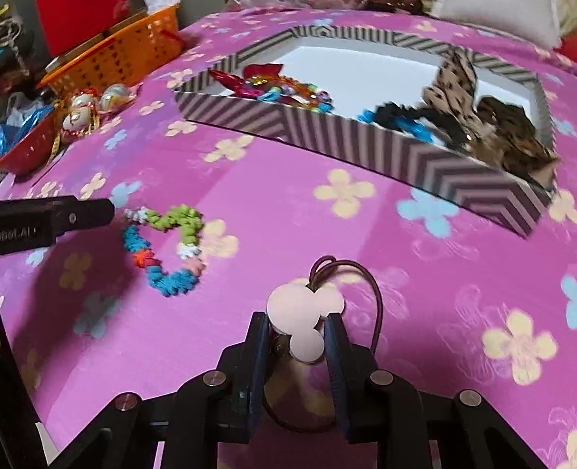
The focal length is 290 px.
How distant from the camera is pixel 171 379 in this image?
4.94 inches

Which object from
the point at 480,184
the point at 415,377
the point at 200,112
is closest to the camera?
the point at 415,377

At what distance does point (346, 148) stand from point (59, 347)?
0.239m

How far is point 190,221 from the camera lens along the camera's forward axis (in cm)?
18.2

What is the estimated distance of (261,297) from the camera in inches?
5.77

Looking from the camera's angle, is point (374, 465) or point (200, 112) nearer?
point (374, 465)

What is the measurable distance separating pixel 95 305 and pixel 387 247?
0.612 feet

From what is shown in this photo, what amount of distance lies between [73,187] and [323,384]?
1.067 ft

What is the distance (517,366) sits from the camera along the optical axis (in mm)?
96

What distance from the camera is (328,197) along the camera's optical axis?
7.09 inches

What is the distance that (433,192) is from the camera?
6.46 inches

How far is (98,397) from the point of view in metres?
0.122

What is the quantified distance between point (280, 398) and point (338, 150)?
0.154 metres

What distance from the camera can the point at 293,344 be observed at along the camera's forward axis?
120 mm

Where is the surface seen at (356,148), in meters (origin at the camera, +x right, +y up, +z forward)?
(0.043, 0.055, 0.179)

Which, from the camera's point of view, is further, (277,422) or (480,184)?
(480,184)

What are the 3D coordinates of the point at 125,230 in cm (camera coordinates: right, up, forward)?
(-12.2, 0.4, 19.6)

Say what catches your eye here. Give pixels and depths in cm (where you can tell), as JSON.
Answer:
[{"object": "red bowl", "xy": [31, 143]}, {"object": "red bow", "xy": [250, 79], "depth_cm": 24.9}, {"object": "striped shallow box", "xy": [383, 153], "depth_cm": 16.7}, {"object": "leopard-print bow", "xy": [478, 110], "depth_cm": 17.9}, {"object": "orange basket", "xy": [122, 48], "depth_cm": 40.5}, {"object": "colourful beaded bracelet", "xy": [167, 248]}]
